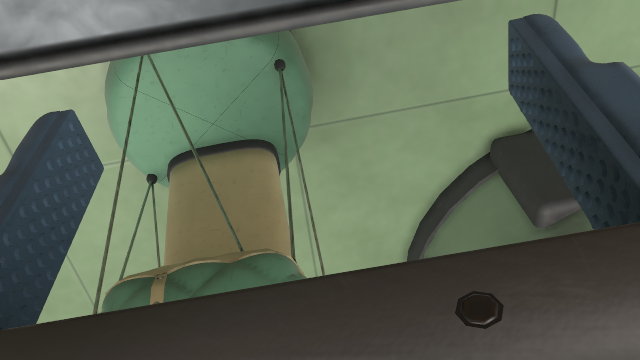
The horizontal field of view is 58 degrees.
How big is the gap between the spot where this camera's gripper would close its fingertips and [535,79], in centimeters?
6.0

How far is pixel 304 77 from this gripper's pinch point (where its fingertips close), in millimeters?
1332

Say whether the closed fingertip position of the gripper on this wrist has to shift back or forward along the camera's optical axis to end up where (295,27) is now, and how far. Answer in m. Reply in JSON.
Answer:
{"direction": "forward", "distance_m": 0.512}

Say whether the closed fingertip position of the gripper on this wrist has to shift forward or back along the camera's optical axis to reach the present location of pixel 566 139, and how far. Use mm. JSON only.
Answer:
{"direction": "back", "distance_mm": 37}

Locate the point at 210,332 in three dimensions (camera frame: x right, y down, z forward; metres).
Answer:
(-0.012, 0.017, 0.064)

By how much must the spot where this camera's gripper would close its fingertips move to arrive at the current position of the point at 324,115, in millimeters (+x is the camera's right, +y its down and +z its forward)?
(21, -173, 1596)

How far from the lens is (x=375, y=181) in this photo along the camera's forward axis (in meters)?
1.94

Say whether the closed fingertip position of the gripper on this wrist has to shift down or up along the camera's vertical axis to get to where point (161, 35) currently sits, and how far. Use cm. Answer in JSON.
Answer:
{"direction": "up", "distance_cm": 14.1}

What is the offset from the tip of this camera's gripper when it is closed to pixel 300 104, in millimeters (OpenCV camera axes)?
(-42, -169, 1310)

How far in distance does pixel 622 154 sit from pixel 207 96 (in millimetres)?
1362

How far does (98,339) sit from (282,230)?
1.18m

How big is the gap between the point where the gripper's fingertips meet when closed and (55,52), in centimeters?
58.3

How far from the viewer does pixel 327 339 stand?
61 millimetres

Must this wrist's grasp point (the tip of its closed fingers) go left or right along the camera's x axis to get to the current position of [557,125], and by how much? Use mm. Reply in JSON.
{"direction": "right", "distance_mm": 56}

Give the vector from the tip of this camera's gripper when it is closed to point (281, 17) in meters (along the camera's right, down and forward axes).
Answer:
(-0.036, -0.163, 0.505)

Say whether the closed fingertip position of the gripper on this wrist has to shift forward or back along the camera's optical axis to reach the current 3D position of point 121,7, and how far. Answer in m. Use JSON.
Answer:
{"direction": "forward", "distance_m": 0.470}

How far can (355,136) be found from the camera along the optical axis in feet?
5.95

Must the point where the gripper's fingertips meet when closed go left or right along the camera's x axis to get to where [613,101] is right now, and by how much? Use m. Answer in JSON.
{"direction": "right", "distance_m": 0.060}

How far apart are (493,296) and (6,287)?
0.09 metres

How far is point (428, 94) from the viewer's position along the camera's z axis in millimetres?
1763
